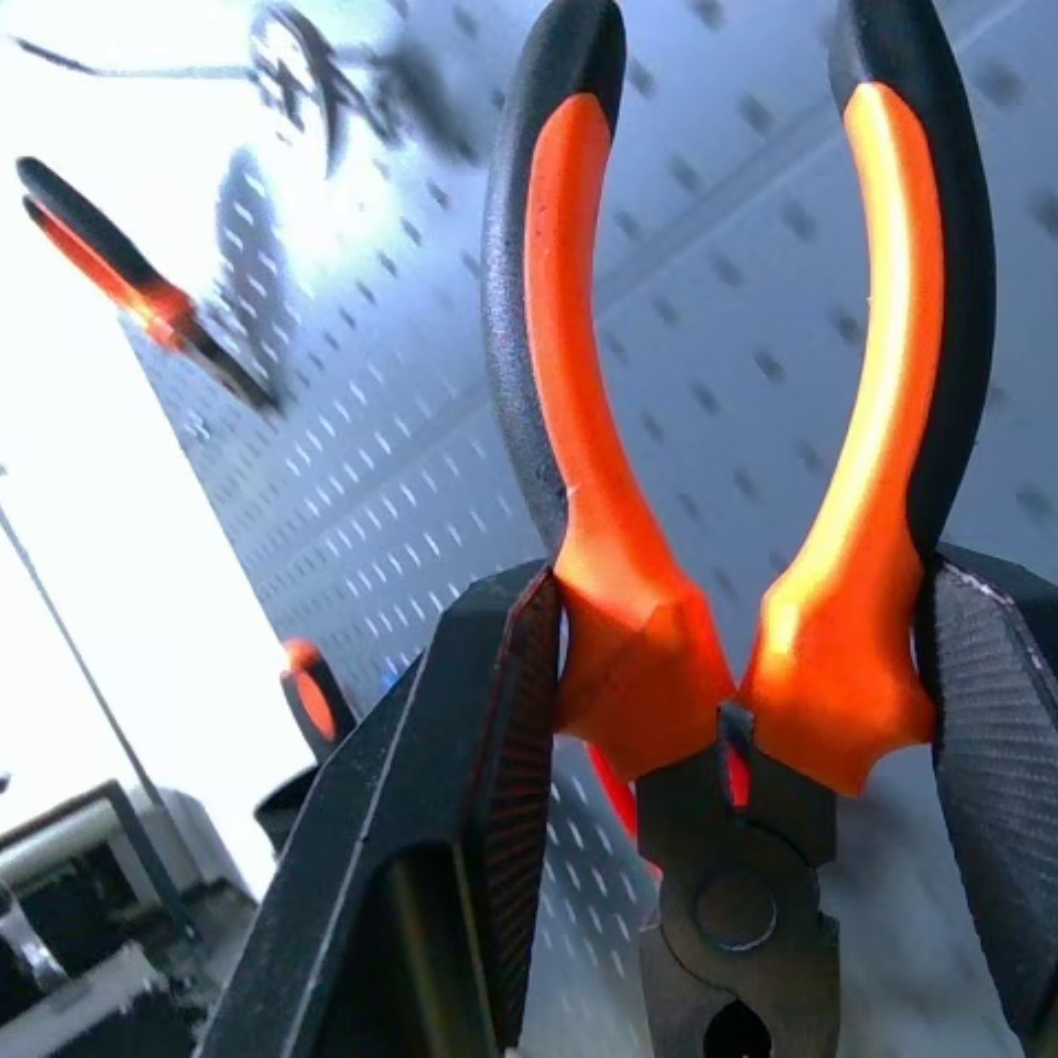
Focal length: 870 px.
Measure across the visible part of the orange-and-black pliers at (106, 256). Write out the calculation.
Actual size ~ 14.6 cm
Edge pixels: (19, 171), (263, 409)
Apparent size = sqrt((263 - 19)**2 + (409 - 171)**2) = 341 px
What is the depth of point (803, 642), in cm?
8.5
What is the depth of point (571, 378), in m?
0.089
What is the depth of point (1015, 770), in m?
0.072
